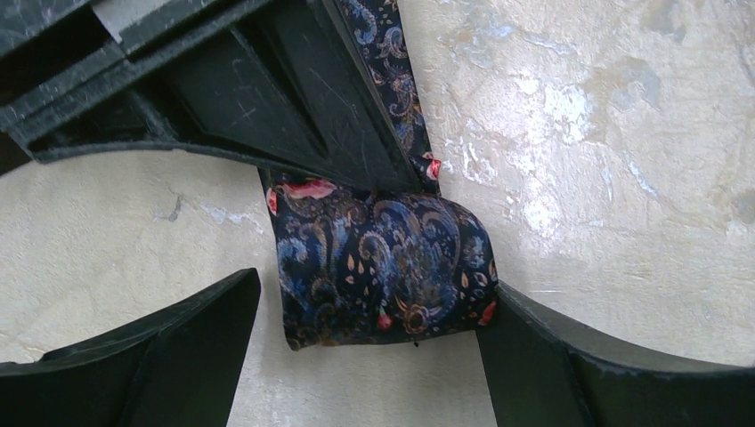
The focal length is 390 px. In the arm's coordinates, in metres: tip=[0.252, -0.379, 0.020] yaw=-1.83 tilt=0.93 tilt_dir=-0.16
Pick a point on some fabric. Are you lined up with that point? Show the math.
Fabric: at (386, 264)
Where the gripper would land if lowered straight down: (363, 278)
Gap right in the picture: about 0.013 m
Gap up in the picture: about 0.007 m
Picture right, in the arm's axes = (cos(yaw), sin(yaw)) = (cos(-1.83), sin(-1.83)) = (-0.256, -0.967)
Picture up, in the arm's axes = (-sin(yaw), cos(yaw)) = (0.967, -0.256)
Move = gap right * picture right + gap up * picture up = 0.013 * (-0.256, -0.967) + 0.007 * (0.967, -0.256) = (0.003, -0.014) m
Goal = tip + move = (0.252, -0.379) + (0.003, -0.014) = (0.255, -0.393) m
Distance to move = sqrt(0.003^2 + (-0.014)^2) = 0.014 m
Lined up (within 0.02 m)? 0.014 < 0.02, so yes
